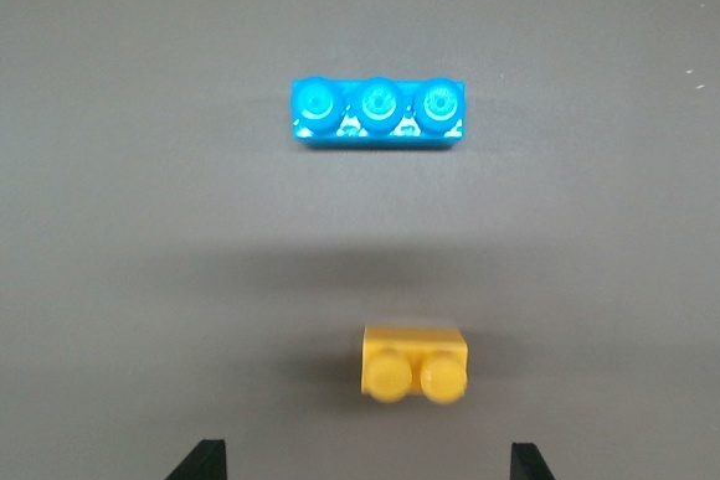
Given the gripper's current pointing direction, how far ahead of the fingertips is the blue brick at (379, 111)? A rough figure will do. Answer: I'd say 10 centimetres.
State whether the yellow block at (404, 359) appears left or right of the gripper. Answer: Confirmed: right.
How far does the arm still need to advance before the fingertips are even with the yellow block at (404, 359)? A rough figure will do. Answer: 11 centimetres.
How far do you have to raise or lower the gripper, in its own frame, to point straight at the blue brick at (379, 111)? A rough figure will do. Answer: Shift 14 centimetres up.
